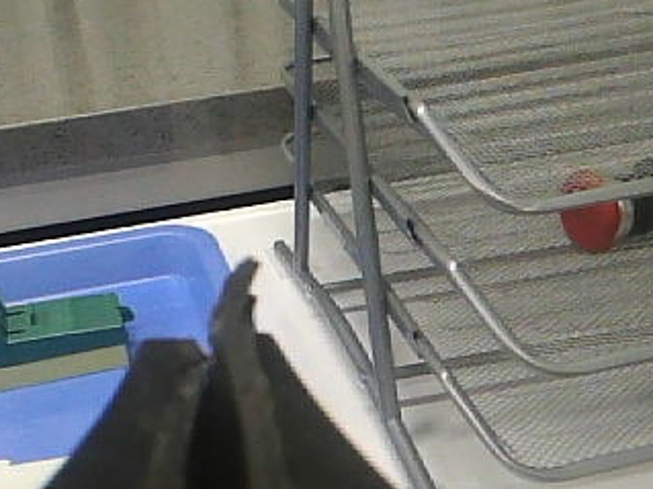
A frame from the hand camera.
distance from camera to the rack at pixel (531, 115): 49.2 cm.
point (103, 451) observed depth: 8.5 cm.
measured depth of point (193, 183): 72.1 cm.
